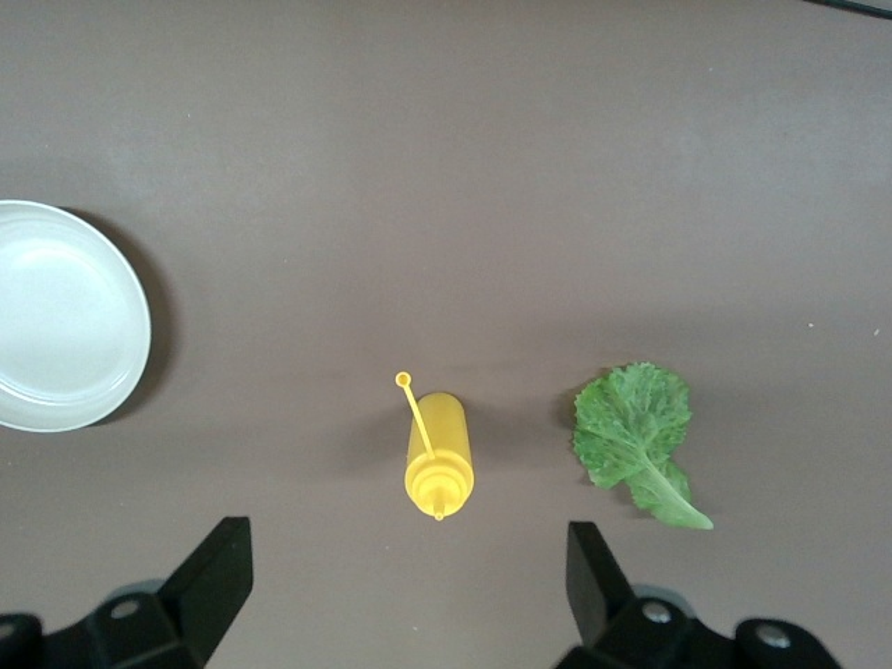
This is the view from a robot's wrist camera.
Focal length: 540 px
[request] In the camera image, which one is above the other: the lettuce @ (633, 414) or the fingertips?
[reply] The lettuce @ (633, 414).
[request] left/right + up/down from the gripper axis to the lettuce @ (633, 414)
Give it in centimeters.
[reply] Right by 18.2 cm; down by 4.9 cm.
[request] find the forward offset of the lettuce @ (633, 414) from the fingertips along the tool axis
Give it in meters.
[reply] About 0.322 m.
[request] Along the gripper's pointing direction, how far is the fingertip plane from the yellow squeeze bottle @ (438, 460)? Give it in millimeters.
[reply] About 198 mm.
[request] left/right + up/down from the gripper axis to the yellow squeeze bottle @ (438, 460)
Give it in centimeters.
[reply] Right by 0.5 cm; down by 4.7 cm.
